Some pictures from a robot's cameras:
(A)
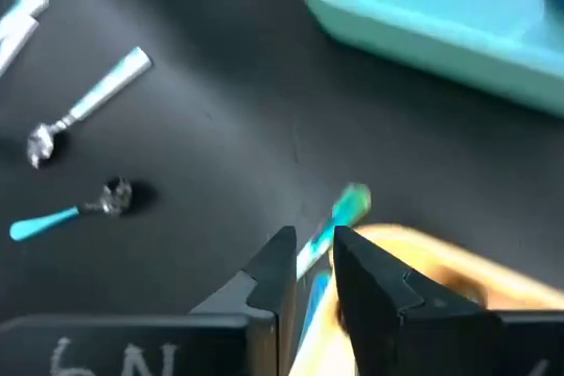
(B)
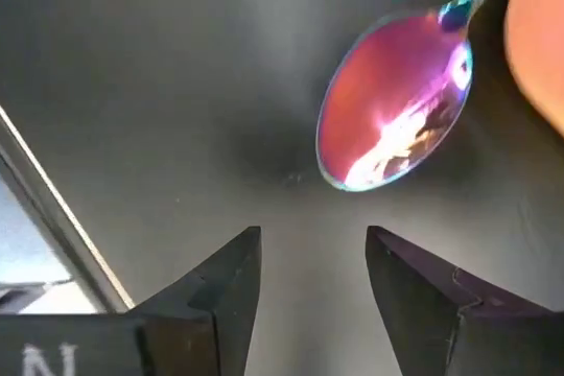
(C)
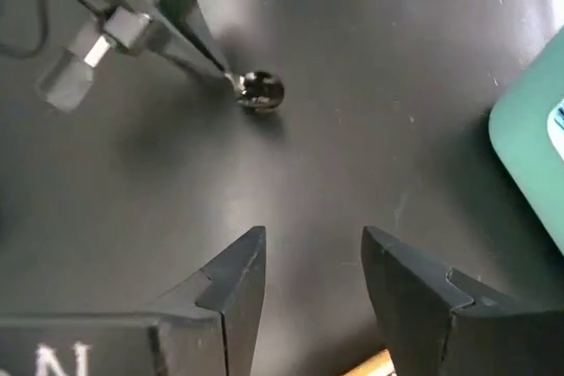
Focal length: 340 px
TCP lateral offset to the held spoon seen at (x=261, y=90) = 0.033 metres left
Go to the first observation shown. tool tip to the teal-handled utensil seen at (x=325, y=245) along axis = 0.131 metres
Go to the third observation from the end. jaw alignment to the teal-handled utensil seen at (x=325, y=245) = 0.017 metres right; 0.080 metres down
